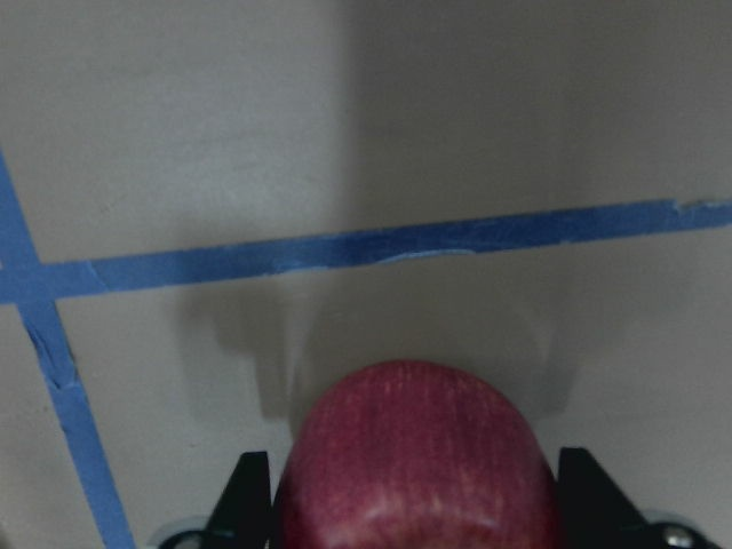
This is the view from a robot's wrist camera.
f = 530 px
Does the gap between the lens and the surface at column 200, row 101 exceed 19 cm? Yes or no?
no
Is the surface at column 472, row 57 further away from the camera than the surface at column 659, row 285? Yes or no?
no
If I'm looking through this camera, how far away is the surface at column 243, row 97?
12.6 cm
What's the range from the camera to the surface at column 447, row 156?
13.5 cm
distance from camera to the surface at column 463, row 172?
13.7 cm
